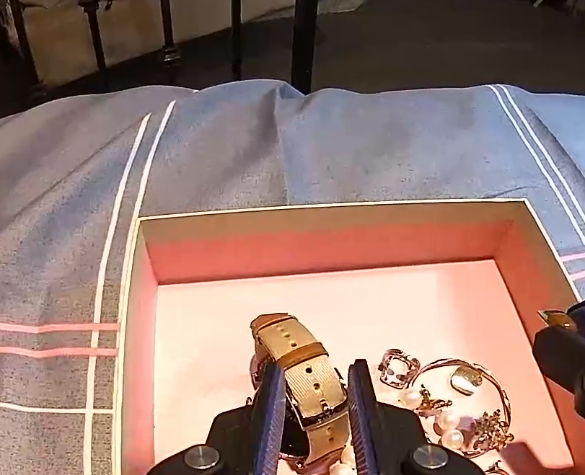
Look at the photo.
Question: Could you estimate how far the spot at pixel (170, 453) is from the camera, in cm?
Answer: 16.8 cm.

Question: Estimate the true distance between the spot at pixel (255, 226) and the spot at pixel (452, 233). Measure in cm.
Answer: 10.3 cm.

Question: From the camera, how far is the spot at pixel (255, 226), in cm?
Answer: 20.3 cm.

